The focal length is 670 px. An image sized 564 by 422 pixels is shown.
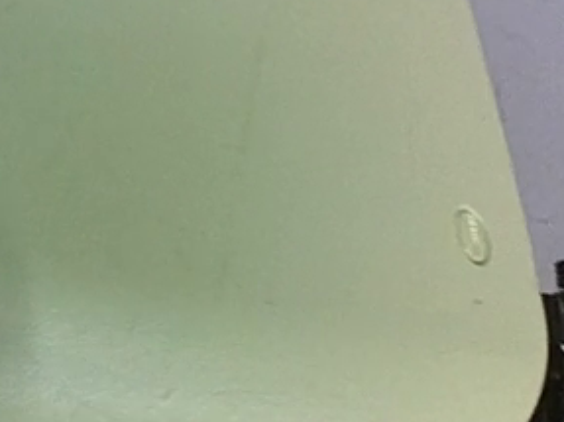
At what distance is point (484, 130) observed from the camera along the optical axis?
368 millimetres

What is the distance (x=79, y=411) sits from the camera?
0.179 m

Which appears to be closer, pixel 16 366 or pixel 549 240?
pixel 16 366

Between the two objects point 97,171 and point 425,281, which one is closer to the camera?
point 97,171

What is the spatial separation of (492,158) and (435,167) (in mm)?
65

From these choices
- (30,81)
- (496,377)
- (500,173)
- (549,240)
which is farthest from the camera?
(549,240)

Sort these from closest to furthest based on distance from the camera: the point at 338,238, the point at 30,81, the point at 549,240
the point at 30,81 → the point at 338,238 → the point at 549,240

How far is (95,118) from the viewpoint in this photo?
0.657 feet

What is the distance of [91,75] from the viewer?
0.204 meters

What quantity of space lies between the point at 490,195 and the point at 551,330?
0.385ft

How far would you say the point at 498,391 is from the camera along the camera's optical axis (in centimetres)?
30.1

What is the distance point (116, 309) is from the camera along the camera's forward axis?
0.186 meters

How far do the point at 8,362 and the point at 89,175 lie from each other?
0.061 m

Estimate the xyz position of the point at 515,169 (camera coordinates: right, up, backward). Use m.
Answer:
(0.263, 0.043, -0.726)

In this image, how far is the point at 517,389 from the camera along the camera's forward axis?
31.4 cm

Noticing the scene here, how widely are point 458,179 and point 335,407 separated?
0.468 feet

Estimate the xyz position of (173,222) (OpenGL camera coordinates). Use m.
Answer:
(-0.034, -0.004, -0.208)

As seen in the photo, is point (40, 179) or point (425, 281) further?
point (425, 281)

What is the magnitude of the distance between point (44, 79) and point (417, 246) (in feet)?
0.558

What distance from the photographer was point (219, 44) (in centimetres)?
24.6

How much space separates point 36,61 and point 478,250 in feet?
0.731

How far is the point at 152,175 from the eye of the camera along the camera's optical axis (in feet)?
0.682

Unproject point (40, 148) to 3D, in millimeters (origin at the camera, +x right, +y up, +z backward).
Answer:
(-70, 18, -185)
